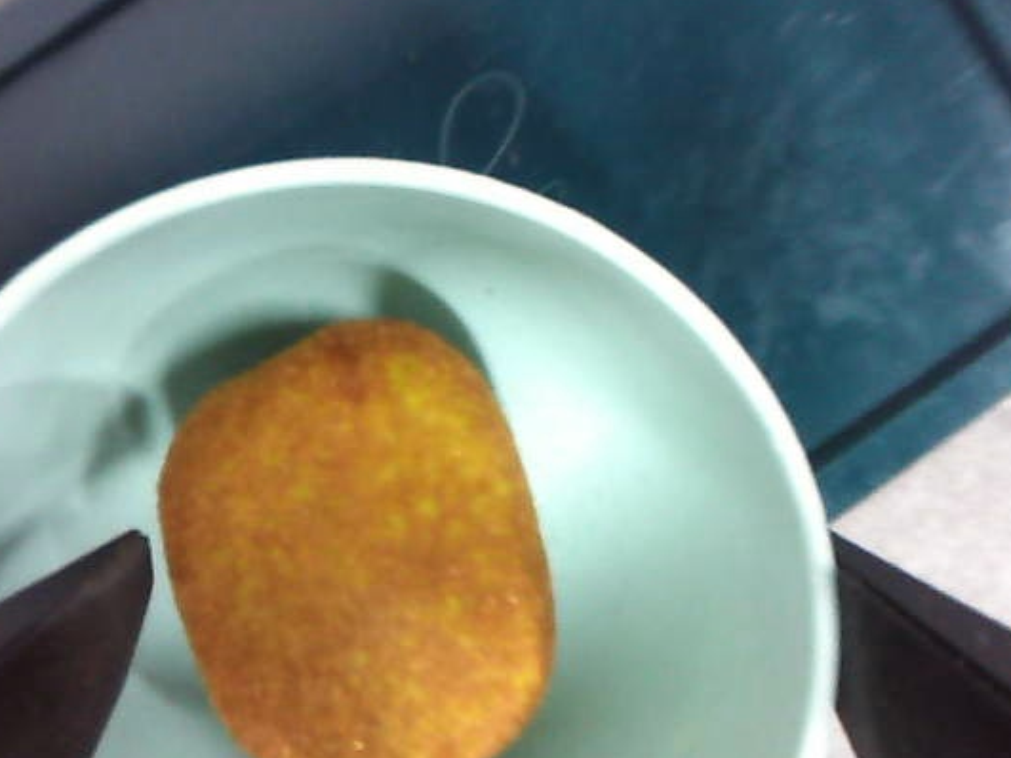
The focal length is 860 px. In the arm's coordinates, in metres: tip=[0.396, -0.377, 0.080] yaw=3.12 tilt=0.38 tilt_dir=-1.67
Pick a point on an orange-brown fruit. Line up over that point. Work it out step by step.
Orange-brown fruit: at (358, 553)
Spot straight below the gripper: (481, 549)
Error right in the picture ≈ -0.017 m
Error up in the picture ≈ 0.001 m
Picture right, in the arm's axes = (cos(yaw), sin(yaw)) = (cos(3.12), sin(3.12)) = (-1.000, 0.022)
Picture up, in the arm's axes = (-sin(yaw), cos(yaw)) = (-0.022, -1.000)
Move = error right × picture right + error up × picture up = -0.017 × (-1.000, 0.022) + 0.001 × (-0.022, -1.000) = (0.017, -0.001) m
New position = tip + move = (0.396, -0.377) + (0.017, -0.001) = (0.413, -0.378) m
Length of the move = √(0.017² + (-0.001)²) = 0.017 m
Lined up before the move (within 0.02 m)? 0.017 < 0.02, so yes
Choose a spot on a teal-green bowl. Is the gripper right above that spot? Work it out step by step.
Teal-green bowl: at (688, 438)
Spot straight below the gripper: (481, 549)
Error right in the picture ≈ 0.032 m
Error up in the picture ≈ 0.015 m
Picture right, in the arm's axes = (cos(yaw), sin(yaw)) = (cos(3.12), sin(3.12)) = (-1.000, 0.022)
Picture up, in the arm's axes = (-sin(yaw), cos(yaw)) = (-0.022, -1.000)
Move = error right × picture right + error up × picture up = 0.032 × (-1.000, 0.022) + 0.015 × (-0.022, -1.000) = (-0.032, -0.014) m
New position = tip + move = (0.396, -0.377) + (-0.032, -0.014) = (0.364, -0.391) m
Length of the move = √((-0.032)² + (-0.014)²) = 0.035 m
Lined up (within 0.02 m)? 0.035 ≥ 0.02, so no
